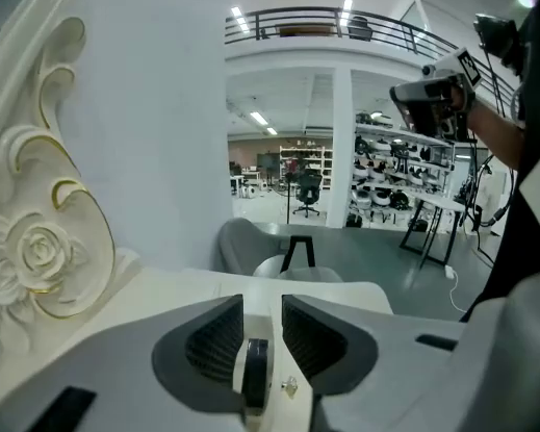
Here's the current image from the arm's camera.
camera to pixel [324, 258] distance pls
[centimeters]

177.2

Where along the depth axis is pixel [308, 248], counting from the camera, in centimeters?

85.6

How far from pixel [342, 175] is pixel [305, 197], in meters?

1.146

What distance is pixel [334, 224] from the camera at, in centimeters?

249.1

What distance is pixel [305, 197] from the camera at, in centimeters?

328.7

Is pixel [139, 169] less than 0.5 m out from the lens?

yes

